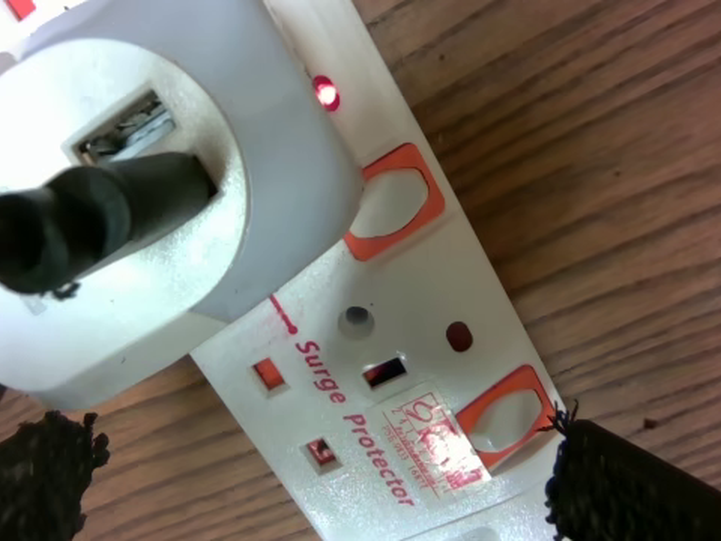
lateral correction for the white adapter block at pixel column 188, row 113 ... left
